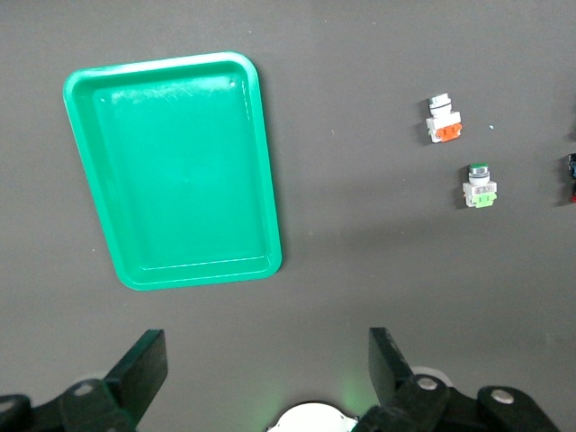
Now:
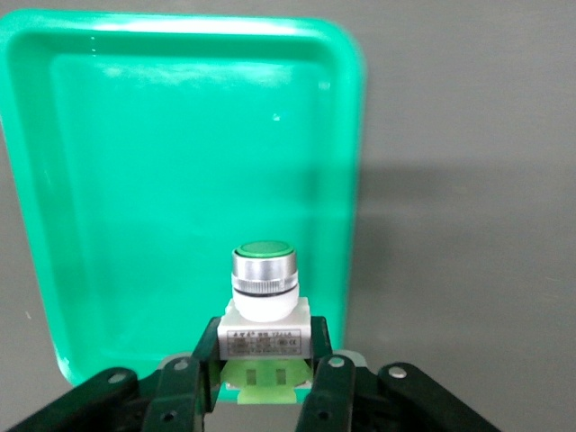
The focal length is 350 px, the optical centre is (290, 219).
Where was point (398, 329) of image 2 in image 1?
[318, 225]
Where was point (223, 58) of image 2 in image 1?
[185, 78]
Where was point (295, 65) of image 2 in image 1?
[224, 75]
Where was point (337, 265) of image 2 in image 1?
[267, 184]
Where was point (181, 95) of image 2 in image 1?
[165, 102]
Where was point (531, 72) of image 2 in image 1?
[355, 59]
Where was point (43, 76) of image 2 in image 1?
[89, 103]
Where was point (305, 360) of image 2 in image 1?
moved
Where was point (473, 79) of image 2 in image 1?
[324, 68]
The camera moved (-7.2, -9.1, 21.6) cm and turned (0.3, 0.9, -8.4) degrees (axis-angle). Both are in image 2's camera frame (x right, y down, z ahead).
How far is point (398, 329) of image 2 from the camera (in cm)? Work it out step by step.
In image 1: (318, 225)
Lens distortion: small
Corrected for the turn = (318, 225) rotated by (-0.3, -0.9, 8.4) degrees = (311, 230)
Disparity in y = 230 - 329 = -99 px
Pixels from centre = 230 - 219 = 11 px
Depth = (focal length * move down - pixels from centre * move ahead) / disparity = (350 * (-9.1) - 11 * 21.6) / (-99) = (-3185 - 237.6) / (-99) = -3422.6 / (-99) = 34.6 cm
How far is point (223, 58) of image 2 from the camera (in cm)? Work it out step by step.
In image 1: (185, 78)
Lens distortion: small
Corrected for the turn = (185, 78) rotated by (-0.3, -0.9, 8.4) degrees = (201, 65)
Disparity in x = 201 - 223 = -22 px
Pixels from centre = 201 - 290 = -89 px
Depth = (focal length * move right - pixels from centre * move ahead) / disparity = (350 * (-7.2) - (-89) * 21.6) / (-22) = (-2520 - (-1922.4)) / (-22) = -597.6 / (-22) = 27.2 cm
